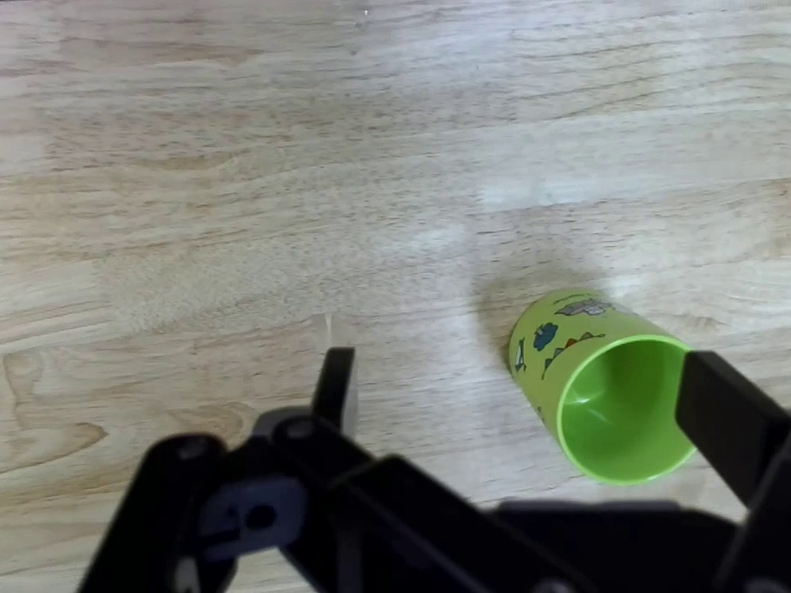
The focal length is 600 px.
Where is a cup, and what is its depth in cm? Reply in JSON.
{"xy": [597, 380], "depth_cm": 40.1}
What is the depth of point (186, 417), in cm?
38.6
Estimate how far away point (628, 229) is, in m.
0.384
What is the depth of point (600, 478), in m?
0.318
